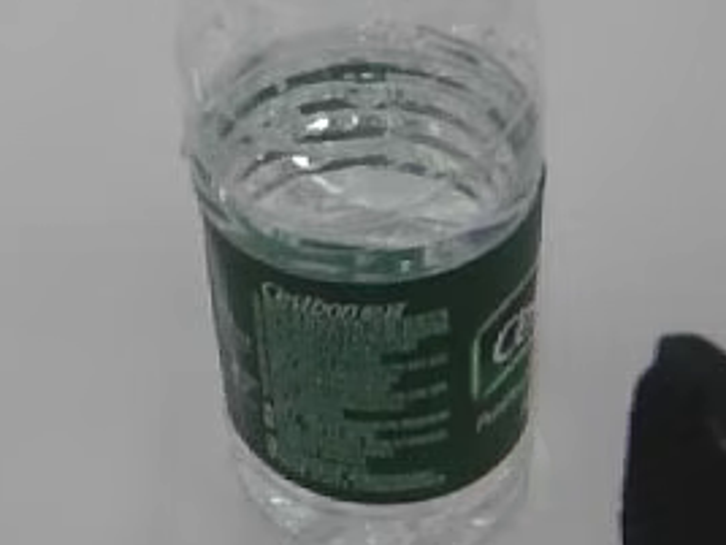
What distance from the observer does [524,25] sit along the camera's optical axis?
386mm

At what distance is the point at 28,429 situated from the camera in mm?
290

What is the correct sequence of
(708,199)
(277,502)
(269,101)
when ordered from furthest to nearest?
(708,199)
(277,502)
(269,101)

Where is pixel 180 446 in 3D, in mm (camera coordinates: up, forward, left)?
(-36, 286, 39)

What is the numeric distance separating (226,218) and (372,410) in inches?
1.63

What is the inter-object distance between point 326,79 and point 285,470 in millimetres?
81

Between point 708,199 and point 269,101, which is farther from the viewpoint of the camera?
point 708,199

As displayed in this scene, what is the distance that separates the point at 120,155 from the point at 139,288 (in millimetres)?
50

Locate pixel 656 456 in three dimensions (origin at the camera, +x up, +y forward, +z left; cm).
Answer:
(-1.5, 11.2, -2.4)

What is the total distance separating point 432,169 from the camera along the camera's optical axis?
0.204 metres

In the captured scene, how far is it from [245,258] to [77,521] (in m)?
0.089

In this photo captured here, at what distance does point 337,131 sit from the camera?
19.9 cm

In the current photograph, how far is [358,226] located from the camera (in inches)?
8.03

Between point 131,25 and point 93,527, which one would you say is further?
point 131,25

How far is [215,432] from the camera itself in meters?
0.288

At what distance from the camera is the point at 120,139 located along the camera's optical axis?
0.358 metres

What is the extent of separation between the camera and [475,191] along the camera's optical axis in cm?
20.8
